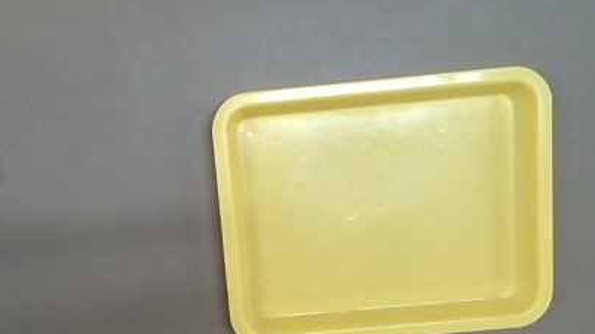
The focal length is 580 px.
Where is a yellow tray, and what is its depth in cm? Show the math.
Pixel: (386, 208)
Edges: (222, 223), (550, 193)
Apparent size = √((550 − 222)² + (223 − 193)²) = 329 px
Actual size ≈ 33.3 cm
Distance from the camera = focal length × actual size ÷ apparent size = 580 × 33.3 ÷ 329 = 58.7 cm
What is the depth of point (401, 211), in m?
0.61
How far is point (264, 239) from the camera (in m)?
0.62
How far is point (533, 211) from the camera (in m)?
0.58
